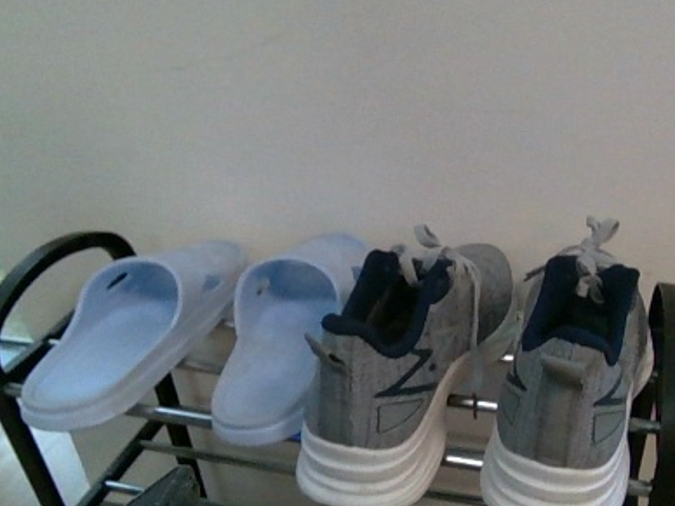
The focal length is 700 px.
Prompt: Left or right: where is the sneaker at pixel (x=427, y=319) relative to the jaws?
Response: left

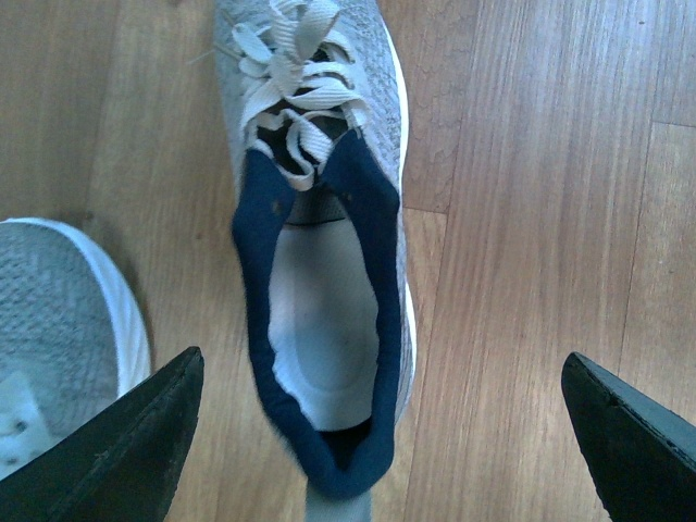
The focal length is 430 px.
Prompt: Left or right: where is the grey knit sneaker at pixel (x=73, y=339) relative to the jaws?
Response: left

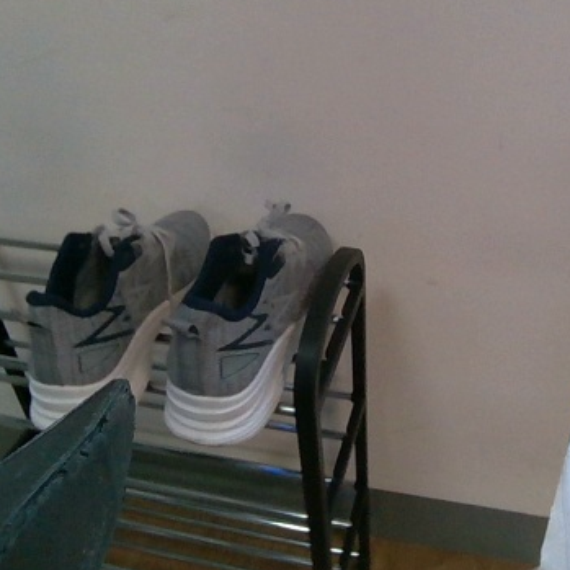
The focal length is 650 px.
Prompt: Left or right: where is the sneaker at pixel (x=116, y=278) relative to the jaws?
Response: left

